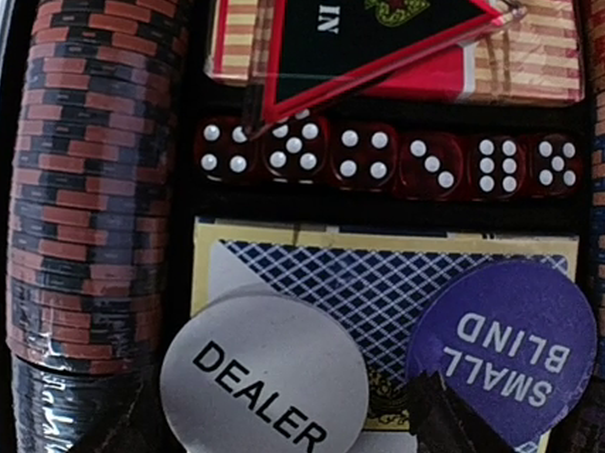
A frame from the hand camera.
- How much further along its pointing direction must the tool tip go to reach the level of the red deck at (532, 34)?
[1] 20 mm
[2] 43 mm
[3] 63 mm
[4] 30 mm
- [2]
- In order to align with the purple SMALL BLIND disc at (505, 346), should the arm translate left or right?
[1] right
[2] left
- [1]
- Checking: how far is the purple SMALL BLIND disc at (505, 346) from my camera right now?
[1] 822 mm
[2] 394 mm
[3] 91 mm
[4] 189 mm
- [3]
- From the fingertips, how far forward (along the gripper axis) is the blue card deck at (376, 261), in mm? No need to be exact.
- 20 mm
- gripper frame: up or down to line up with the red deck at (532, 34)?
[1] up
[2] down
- [1]
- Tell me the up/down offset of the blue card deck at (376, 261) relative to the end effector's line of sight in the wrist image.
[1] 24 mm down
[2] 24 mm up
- [2]
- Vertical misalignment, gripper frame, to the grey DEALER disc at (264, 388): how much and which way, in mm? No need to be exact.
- 2 mm up
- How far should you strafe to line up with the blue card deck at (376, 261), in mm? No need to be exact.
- 20 mm to the right
